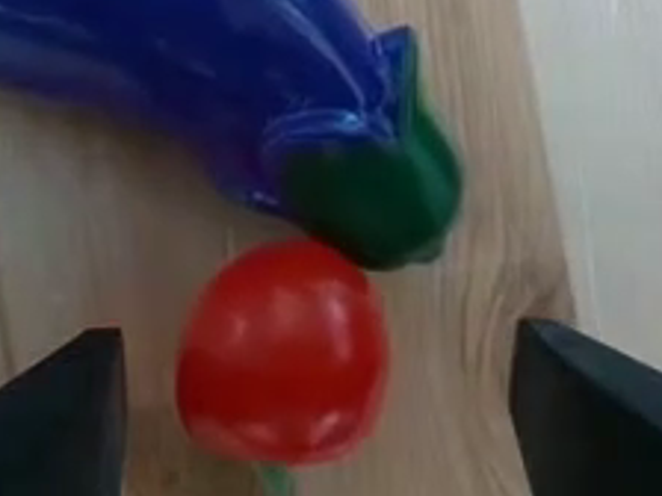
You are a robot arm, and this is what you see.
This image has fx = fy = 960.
Camera distance of pixel (x=660, y=388)? (Unit: cm) Answer: Its depth is about 9.0 cm.
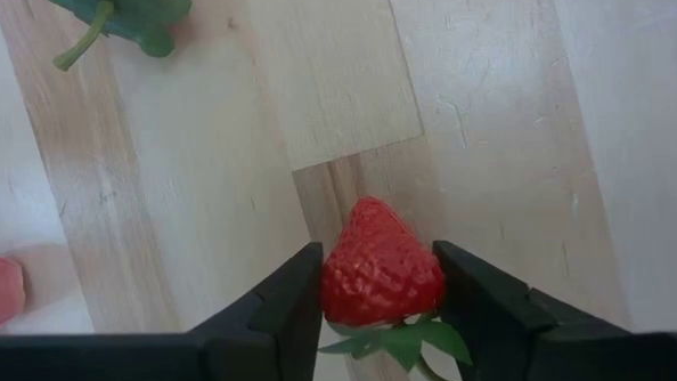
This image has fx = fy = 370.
Camera distance of pixel (x=211, y=195)? (Unit: cm) Answer: Its depth is about 12.7 cm.
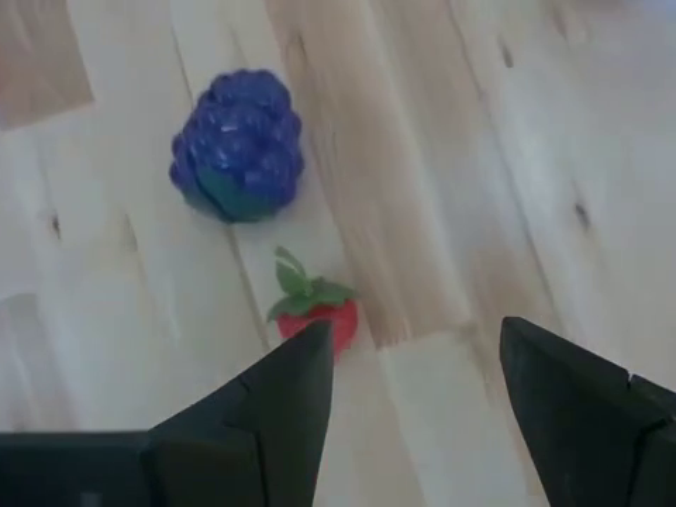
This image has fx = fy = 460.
Camera distance of pixel (x=242, y=107)? (Unit: cm) Answer: Its depth is about 16.7 cm.
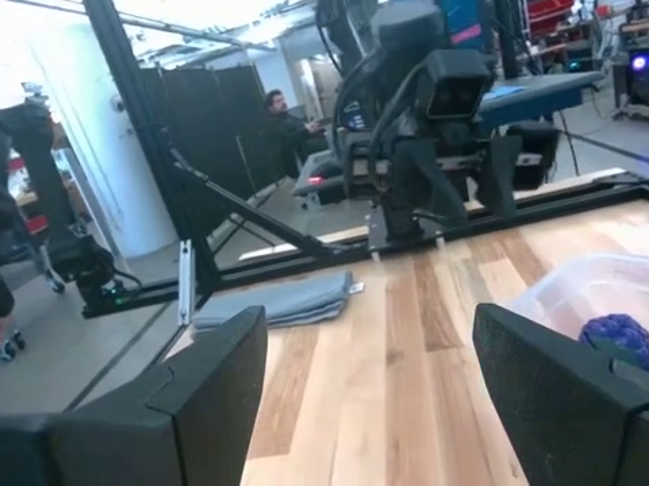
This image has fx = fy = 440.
Camera distance of pixel (x=472, y=258)? (Unit: cm) Answer: Its depth is about 64.0 cm.
